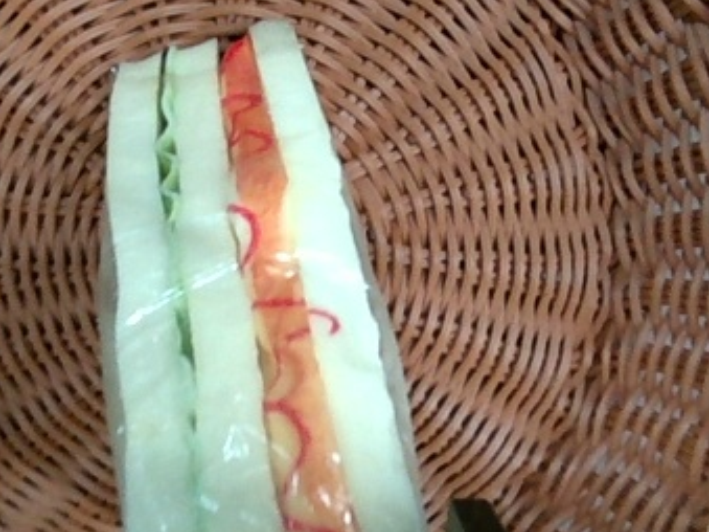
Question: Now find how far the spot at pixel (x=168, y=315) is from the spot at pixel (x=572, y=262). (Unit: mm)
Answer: approx. 129 mm

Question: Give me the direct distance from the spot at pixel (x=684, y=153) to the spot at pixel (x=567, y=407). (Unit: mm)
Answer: approx. 79 mm

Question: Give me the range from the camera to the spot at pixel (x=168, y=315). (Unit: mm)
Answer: approx. 156 mm

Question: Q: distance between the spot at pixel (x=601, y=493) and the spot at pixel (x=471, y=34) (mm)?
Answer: approx. 132 mm

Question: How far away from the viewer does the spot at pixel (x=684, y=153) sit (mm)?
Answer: approx. 219 mm

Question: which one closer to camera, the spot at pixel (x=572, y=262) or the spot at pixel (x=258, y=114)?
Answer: the spot at pixel (x=258, y=114)

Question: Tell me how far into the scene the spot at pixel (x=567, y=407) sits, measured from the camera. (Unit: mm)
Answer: approx. 246 mm

